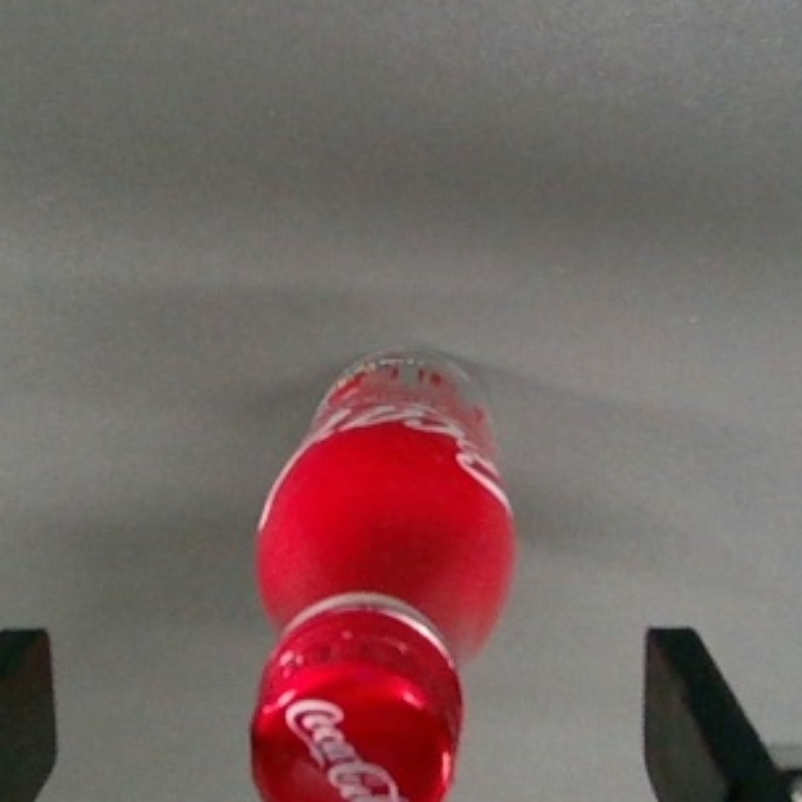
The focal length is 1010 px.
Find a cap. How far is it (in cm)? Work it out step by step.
Position in the image: (362, 701)
Edges: (257, 710), (456, 743)
Size in the image = sqrt((456 - 257)^2 + (743 - 710)^2) = 202 px
Real size: about 2.5 cm
Distance from the camera = focal length * real size / size in the image = 1010 * 2.5 / 202 = 12.5 cm
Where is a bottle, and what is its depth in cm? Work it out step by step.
Position in the image: (383, 525)
Edges: (264, 599), (502, 606)
Size in the image = sqrt((502 - 264)^2 + (606 - 599)^2) = 238 px
Real size: about 4.5 cm
Distance from the camera = focal length * real size / size in the image = 1010 * 4.5 / 238 = 19.1 cm
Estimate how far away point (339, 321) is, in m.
0.30
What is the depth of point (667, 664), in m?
0.12
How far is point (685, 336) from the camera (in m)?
0.30
